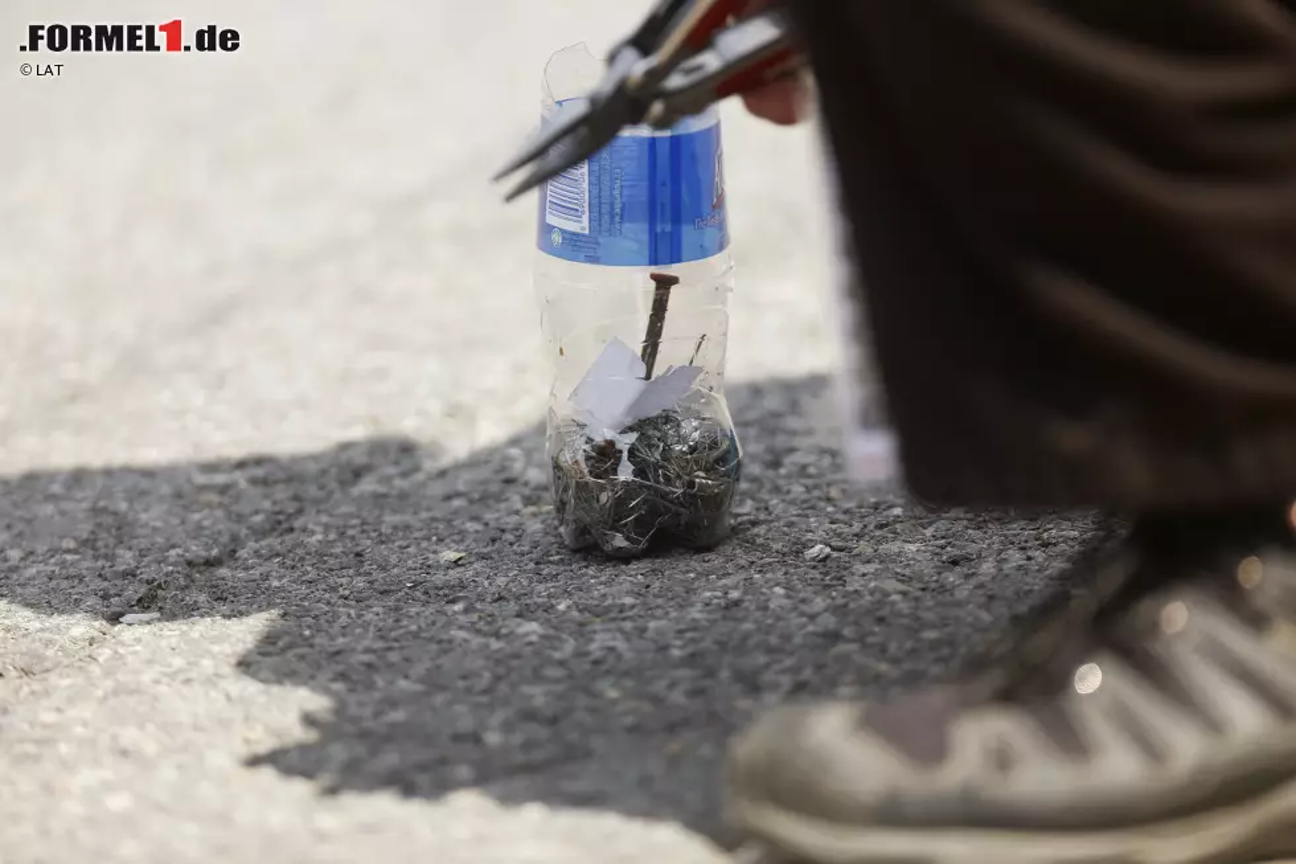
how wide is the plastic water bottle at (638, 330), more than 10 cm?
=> no
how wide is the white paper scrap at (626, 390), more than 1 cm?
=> yes
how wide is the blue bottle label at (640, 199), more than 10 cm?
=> no
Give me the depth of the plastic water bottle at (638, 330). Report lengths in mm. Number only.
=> 890
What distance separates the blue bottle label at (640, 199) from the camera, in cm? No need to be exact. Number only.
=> 81
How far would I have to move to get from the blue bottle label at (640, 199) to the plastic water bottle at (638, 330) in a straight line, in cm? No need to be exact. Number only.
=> 9
